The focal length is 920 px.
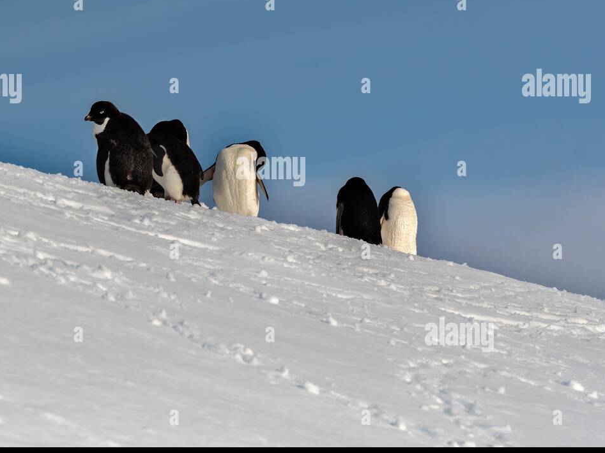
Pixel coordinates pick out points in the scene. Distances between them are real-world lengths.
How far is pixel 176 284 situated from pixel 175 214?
117 inches

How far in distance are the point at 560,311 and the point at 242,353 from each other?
5.26 metres

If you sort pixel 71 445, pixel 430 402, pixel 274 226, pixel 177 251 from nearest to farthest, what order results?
pixel 71 445
pixel 430 402
pixel 177 251
pixel 274 226

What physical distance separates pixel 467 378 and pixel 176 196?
17.7 feet

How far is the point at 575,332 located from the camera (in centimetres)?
840

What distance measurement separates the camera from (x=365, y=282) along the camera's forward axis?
27.3 feet

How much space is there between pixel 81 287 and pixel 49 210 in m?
2.53

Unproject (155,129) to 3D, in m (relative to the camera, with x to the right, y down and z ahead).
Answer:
(-1.80, -1.18, 11.16)

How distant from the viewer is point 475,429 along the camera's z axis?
180 inches

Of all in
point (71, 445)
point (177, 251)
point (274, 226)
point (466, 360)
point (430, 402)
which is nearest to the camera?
point (71, 445)

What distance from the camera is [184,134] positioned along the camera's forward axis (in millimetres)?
11295

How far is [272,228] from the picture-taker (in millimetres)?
10047

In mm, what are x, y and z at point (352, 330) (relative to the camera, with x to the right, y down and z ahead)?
(337, 703, 6266)

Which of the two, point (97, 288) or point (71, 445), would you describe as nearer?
point (71, 445)

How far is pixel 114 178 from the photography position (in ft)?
31.3

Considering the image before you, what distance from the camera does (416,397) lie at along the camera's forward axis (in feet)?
16.2

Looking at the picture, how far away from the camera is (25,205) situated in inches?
305

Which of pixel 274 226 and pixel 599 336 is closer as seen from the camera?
pixel 599 336

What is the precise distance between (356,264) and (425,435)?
492 centimetres

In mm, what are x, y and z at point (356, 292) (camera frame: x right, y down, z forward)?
(450, 555, 7755)

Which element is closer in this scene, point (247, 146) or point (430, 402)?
point (430, 402)

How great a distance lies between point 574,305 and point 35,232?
232 inches
